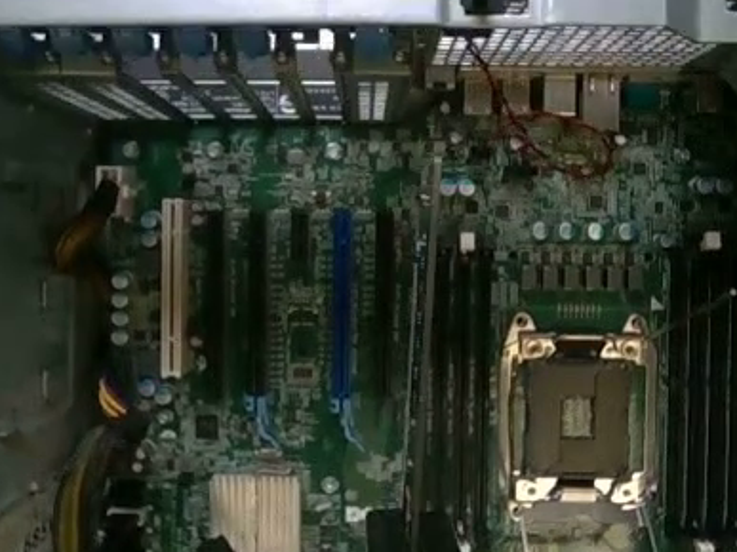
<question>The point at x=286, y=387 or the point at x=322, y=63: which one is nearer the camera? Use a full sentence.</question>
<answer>In the comparison between the point at x=286, y=387 and the point at x=322, y=63, the closer to the camera is the point at x=322, y=63.</answer>
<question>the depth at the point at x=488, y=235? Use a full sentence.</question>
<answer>The camera's distance to the point at x=488, y=235 comes out to 37.1 cm.</answer>
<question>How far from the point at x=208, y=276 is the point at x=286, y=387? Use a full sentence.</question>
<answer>The estimated distance from the point at x=208, y=276 to the point at x=286, y=387 is 6.7 cm.</answer>
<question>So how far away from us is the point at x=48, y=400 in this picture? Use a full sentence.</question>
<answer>The z-distance from the camera to the point at x=48, y=400 is 32.1 cm.</answer>
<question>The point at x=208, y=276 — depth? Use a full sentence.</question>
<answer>Along the camera's viewing axis, the point at x=208, y=276 is 36.8 cm out.</answer>
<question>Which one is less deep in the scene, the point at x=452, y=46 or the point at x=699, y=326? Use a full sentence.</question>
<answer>The nearer to the camera, of the point at x=452, y=46 and the point at x=699, y=326, is the point at x=452, y=46.</answer>
